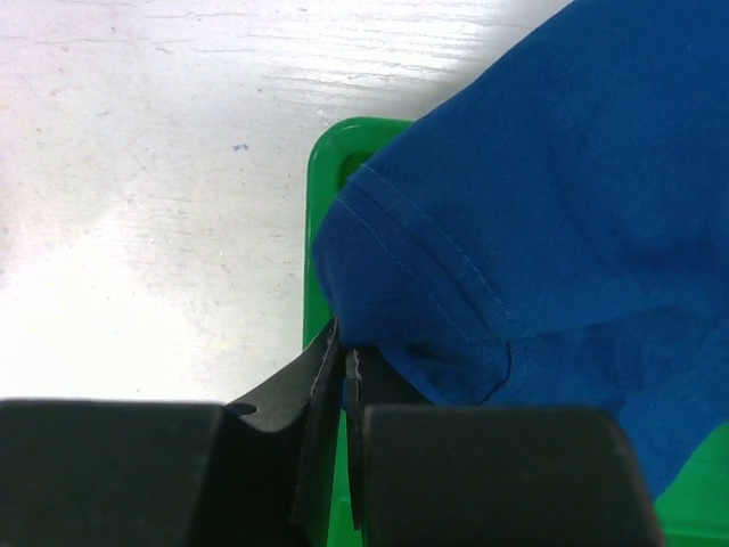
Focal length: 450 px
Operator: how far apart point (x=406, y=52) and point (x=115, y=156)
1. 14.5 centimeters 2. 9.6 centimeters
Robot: 1
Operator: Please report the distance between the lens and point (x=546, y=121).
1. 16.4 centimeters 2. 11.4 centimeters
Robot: 2
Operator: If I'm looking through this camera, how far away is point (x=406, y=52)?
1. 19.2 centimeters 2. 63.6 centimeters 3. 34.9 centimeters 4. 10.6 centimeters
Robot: 1
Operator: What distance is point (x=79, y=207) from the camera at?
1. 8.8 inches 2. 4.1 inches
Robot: 1
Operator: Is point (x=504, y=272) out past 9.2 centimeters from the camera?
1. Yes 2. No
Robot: 1
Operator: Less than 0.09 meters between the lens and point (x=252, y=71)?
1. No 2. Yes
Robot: 1
